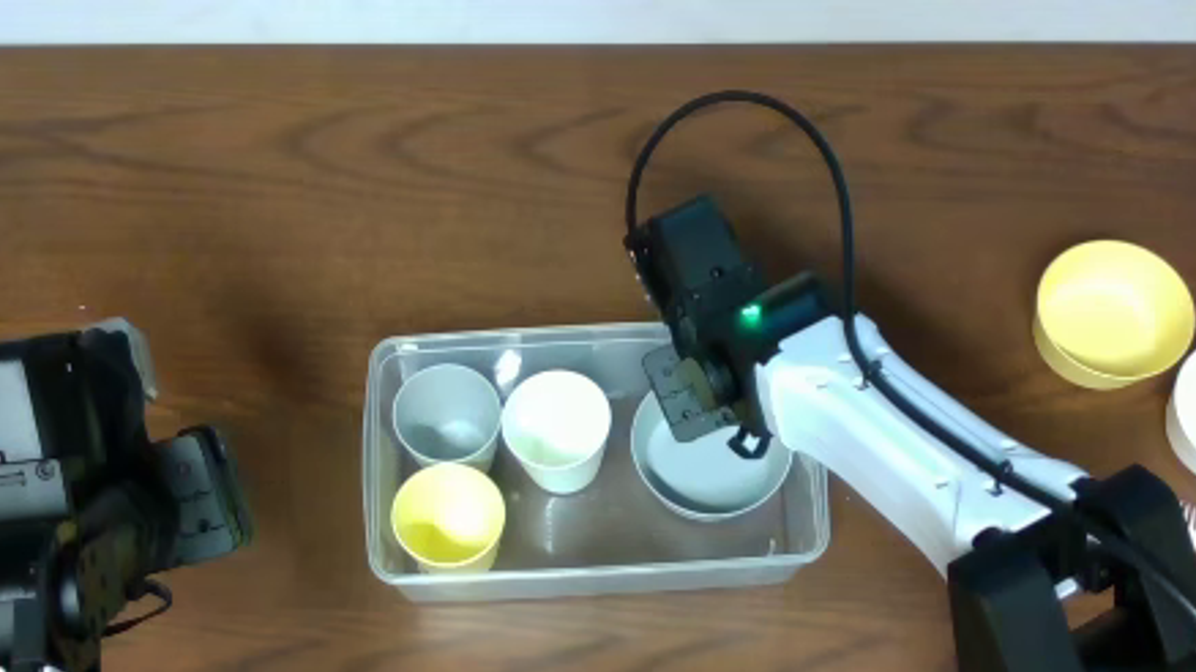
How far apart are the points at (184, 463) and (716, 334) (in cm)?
28.3
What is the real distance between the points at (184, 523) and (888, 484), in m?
0.349
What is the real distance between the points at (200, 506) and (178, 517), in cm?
1.3
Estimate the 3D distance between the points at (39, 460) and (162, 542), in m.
0.116
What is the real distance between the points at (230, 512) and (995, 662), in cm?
38.6
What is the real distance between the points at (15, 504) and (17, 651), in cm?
8.6
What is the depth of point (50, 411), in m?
0.523
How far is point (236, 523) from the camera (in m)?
0.657
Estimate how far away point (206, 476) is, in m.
0.631
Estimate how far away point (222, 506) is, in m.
0.635
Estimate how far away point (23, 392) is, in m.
0.501
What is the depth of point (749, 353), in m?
0.633
